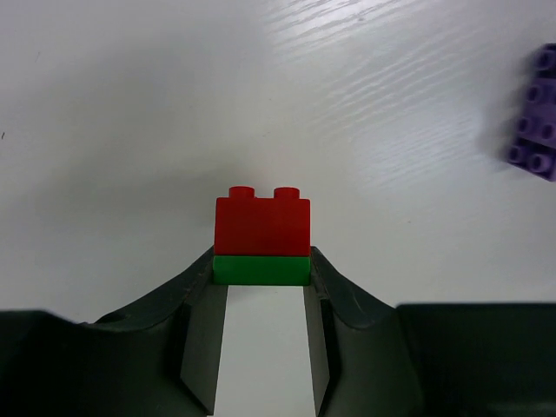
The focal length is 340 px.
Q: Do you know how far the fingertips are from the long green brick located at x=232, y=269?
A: Around 3.9 cm
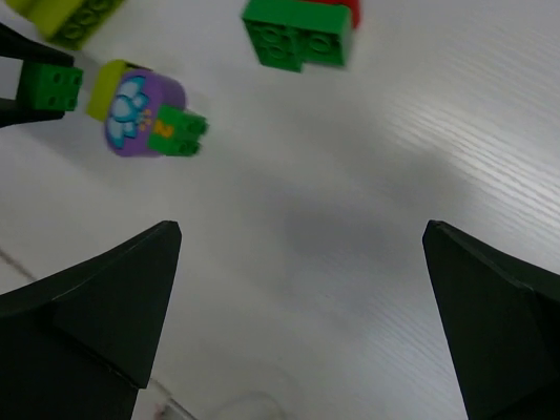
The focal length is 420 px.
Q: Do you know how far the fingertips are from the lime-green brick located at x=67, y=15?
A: Around 26.5 cm
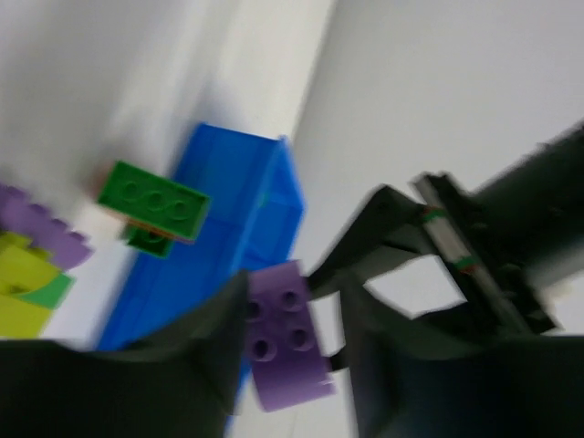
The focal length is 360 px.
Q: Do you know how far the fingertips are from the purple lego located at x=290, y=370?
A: Around 3.8 cm
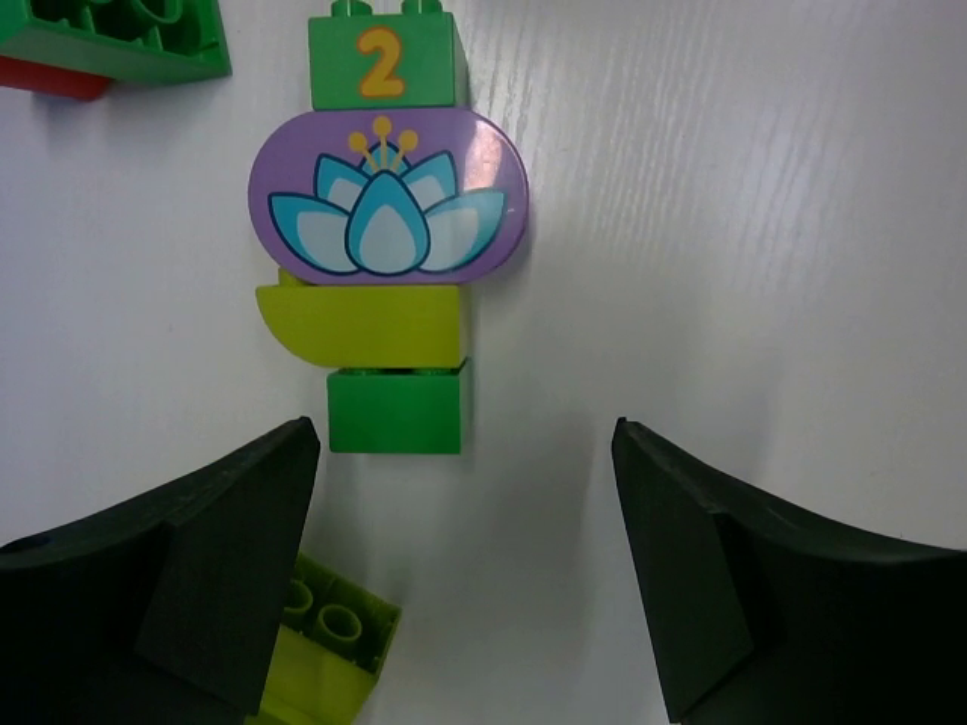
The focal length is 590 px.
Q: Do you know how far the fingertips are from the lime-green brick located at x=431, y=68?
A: Around 8.5 cm
